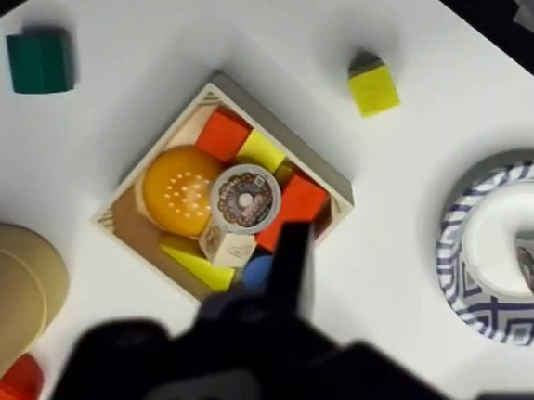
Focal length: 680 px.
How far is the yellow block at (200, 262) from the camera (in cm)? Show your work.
True size ≈ 6.2 cm
Opposite edges: (164, 236), (229, 284)
Size in pixels = √((229 - 164)² + (284 - 236)²) = 81 px
Distance from the camera = focal length × true size / size in pixels = 680 × 6.2 / 81 = 52.0 cm
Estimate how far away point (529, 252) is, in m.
0.534
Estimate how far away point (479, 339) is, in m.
0.585
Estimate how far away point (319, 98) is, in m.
0.525
